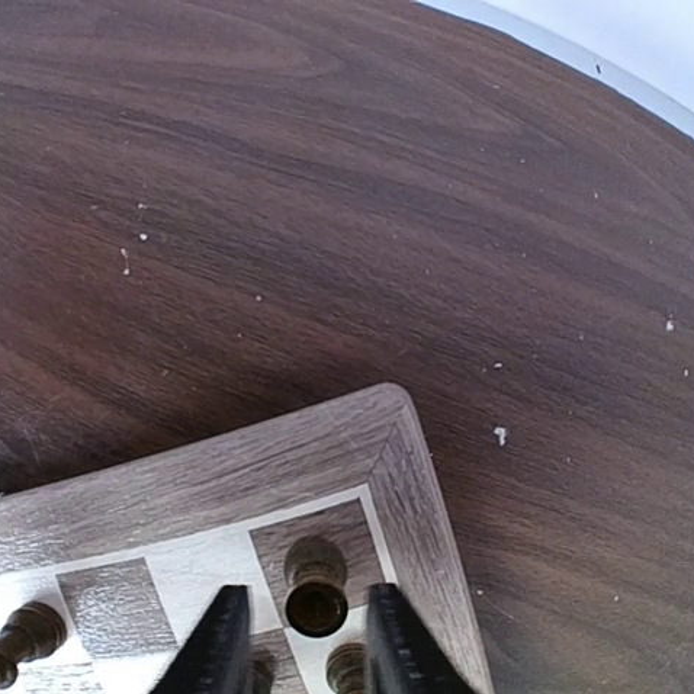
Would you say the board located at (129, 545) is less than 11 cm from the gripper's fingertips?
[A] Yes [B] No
A
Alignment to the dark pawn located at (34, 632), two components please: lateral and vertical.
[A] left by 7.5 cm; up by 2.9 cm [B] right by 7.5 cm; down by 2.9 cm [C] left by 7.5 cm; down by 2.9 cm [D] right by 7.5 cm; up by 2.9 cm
C
